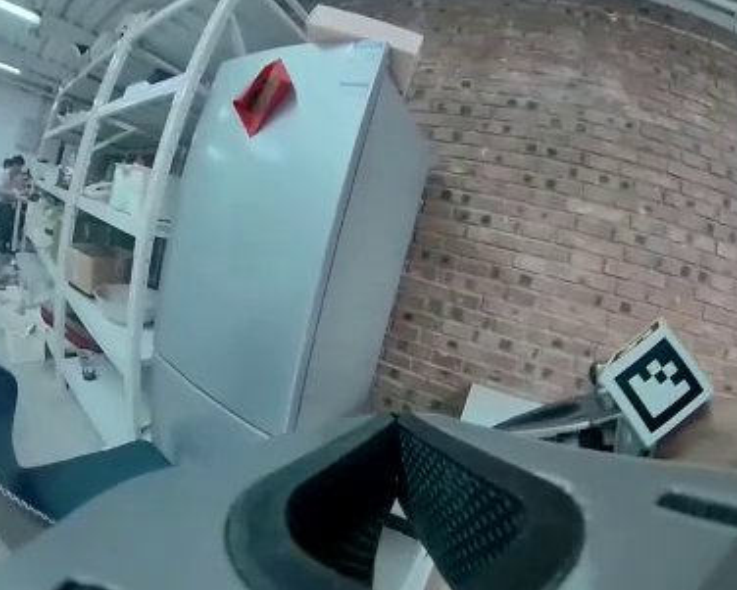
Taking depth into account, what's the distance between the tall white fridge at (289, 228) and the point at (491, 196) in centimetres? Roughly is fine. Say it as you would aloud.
Seventy-four centimetres

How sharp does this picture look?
Somewhat soft and slightly blurry.

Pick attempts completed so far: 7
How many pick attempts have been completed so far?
7 pick attempts

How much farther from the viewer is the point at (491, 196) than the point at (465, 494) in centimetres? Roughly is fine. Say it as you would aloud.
Eighty-eight centimetres

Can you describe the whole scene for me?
A tall, pale refrigerator with a red diamond-shaped decoration stands against a brick wall, next to white metal shelving full of assorted items. The gripper fills the bottom of the view, and a black and white patterned marker sits to the right. People can be glimpsed in the background at the far left.

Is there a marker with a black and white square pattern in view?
Yes, there is a black and white patterned marker on the right side.

